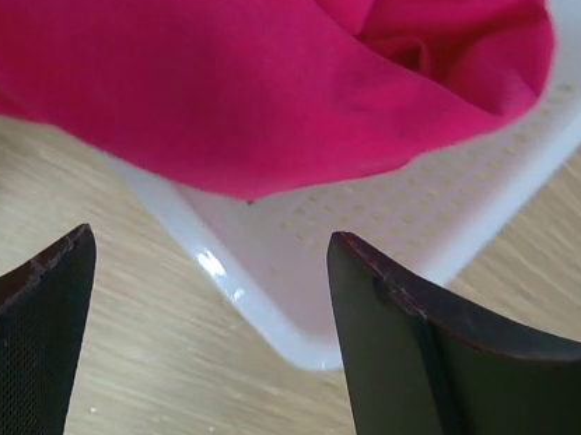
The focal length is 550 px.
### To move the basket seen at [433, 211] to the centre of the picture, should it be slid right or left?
left

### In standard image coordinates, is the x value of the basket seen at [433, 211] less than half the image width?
no

